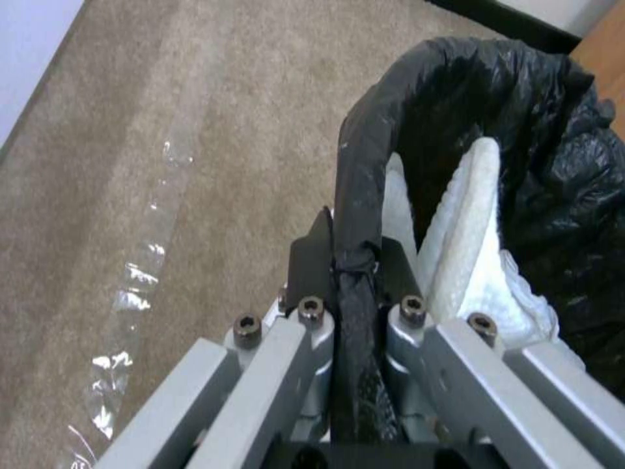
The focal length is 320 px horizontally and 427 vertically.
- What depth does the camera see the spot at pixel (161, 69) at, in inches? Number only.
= 22.3
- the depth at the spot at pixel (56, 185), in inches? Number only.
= 18.3
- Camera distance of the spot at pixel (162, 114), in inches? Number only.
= 21.2
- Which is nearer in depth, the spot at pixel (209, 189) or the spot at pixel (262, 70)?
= spot at pixel (209, 189)
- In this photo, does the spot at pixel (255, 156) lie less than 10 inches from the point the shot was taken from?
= nope
